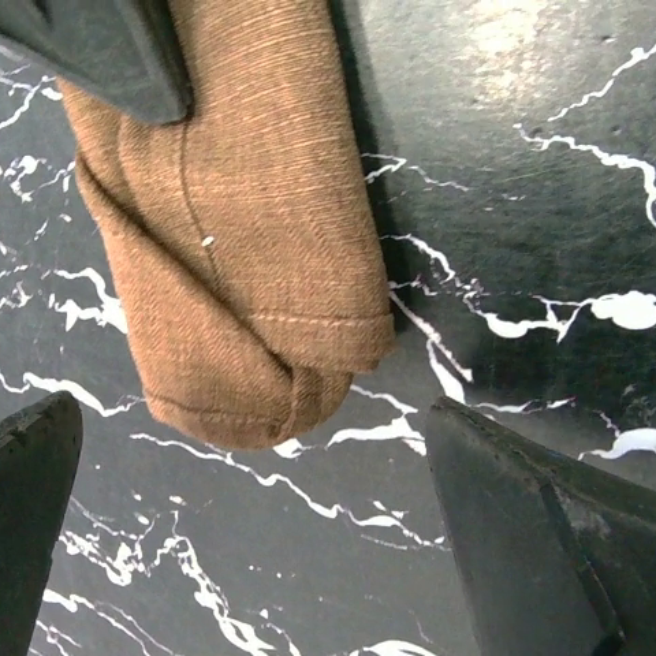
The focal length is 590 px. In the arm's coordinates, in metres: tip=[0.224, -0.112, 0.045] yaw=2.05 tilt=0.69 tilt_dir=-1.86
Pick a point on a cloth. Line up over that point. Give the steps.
Cloth: at (226, 197)
Where the gripper would land: (273, 385)
Offset right in the picture ≈ -0.016 m
Offset up in the picture ≈ 0.048 m
Picture right, in the arm's axes = (cos(yaw), sin(yaw)) = (cos(2.05), sin(2.05)) = (-0.461, 0.887)
Picture up, in the arm's axes = (-sin(yaw), cos(yaw)) = (-0.887, -0.461)
Move = offset right * picture right + offset up * picture up = -0.016 * (-0.461, 0.887) + 0.048 * (-0.887, -0.461) = (-0.035, -0.036) m
Goal = tip + move = (0.224, -0.112) + (-0.035, -0.036) = (0.189, -0.148) m
Length of the move = sqrt((-0.035)^2 + (-0.036)^2) = 0.050 m
Lined up before the move (within 0.02 m)? 0.050 >= 0.02, so no
